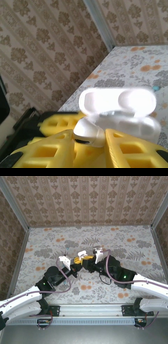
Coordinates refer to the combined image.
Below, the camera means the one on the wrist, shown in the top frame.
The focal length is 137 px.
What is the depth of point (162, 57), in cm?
55.1
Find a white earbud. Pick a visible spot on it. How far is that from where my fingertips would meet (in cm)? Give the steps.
Where the fingertips would meet: at (88, 136), depth: about 9.3 cm
White earbud: at (87, 133), depth: about 8.2 cm
Forward = object depth - fingertip depth = 8.2 - 9.3 = -1.1 cm
Right of the fingertips: about -0.1 cm
Down from the fingertips: about -0.6 cm
Straight-line distance = sqrt(forward^2 + right^2 + down^2) = sqrt((-1.1)^2 + (-0.1)^2 + (-0.6)^2) = 1.3 cm
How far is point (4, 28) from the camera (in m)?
0.534
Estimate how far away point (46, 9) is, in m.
0.618
